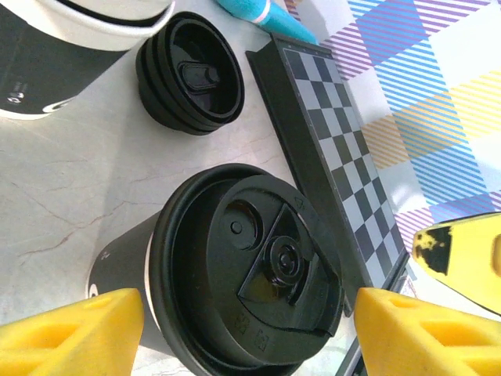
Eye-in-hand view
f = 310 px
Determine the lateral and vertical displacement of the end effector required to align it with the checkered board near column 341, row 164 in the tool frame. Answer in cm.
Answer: Right 12.4 centimeters and down 7.4 centimeters
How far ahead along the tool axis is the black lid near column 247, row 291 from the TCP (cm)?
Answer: 0.9 centimeters
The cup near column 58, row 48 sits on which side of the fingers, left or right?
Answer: Left
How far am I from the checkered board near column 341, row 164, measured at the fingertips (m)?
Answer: 0.337 meters
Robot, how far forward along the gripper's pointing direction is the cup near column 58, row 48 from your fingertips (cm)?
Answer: 6.5 centimeters
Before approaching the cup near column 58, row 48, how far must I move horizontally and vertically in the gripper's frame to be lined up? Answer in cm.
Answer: Left 7.5 centimeters and up 6.9 centimeters
